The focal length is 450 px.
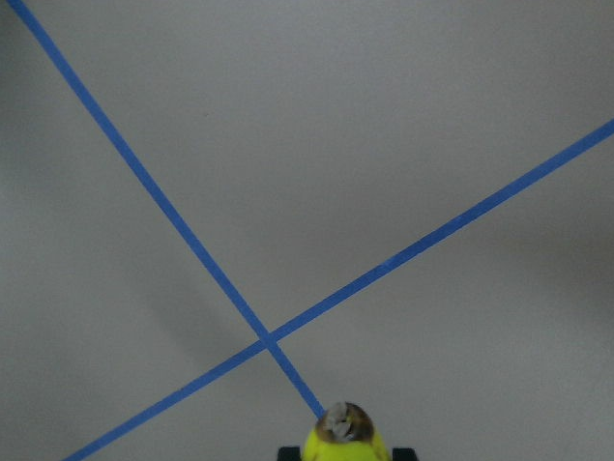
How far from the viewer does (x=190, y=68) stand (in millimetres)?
355

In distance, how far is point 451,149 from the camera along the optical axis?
35.1 cm

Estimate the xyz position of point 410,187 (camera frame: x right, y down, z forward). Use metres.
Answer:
(0.083, -0.035, 0.359)

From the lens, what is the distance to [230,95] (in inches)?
14.04

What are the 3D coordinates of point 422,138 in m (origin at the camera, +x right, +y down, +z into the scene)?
(0.091, -0.072, 0.352)

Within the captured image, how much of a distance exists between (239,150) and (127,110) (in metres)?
0.098

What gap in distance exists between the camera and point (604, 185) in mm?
347

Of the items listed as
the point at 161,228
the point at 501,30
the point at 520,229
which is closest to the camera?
the point at 501,30

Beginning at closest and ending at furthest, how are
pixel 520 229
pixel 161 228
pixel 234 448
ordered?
pixel 520 229 → pixel 161 228 → pixel 234 448

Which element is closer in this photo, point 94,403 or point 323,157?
point 323,157

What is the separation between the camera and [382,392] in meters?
0.393

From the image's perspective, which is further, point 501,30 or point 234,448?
point 234,448

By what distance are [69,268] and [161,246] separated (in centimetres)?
8.8

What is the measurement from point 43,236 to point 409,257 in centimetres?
31.8

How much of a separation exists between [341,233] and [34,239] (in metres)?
0.270

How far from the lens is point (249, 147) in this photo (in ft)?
1.191

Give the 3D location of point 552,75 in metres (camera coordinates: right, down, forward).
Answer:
(0.186, -0.117, 0.336)

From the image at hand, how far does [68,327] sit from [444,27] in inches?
16.03

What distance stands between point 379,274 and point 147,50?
0.261 m

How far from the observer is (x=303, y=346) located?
15.39 inches

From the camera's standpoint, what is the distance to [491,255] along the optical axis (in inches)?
14.33

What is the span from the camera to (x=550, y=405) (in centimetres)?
38.3
